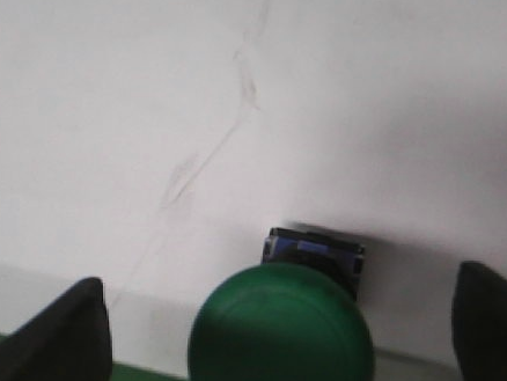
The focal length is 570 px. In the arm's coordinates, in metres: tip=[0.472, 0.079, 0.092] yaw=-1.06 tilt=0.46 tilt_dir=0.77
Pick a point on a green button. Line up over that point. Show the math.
Green button: pixel (281, 351)
Going straight down, the gripper lands at: (289, 314)
Error right in the image ≈ -0.002 m
Error up in the image ≈ -0.007 m
Image right, in the arm's axes = (cos(yaw), sin(yaw)) = (cos(-1.06), sin(-1.06)) = (0.489, -0.872)
Image up, in the arm's axes = (-sin(yaw), cos(yaw)) = (0.872, 0.489)
Move = error right × image right + error up × image up = -0.002 × (0.489, -0.872) + (-0.007) × (0.872, 0.489) = (-0.007, -0.002) m
Target = tip + move = (0.472, 0.079) + (-0.007, -0.002) = (0.465, 0.077) m
Distance to move = √((-0.007)² + (-0.002)²) = 0.007 m
Lined up before the move (within 0.02 m)? 0.007 < 0.02, so yes
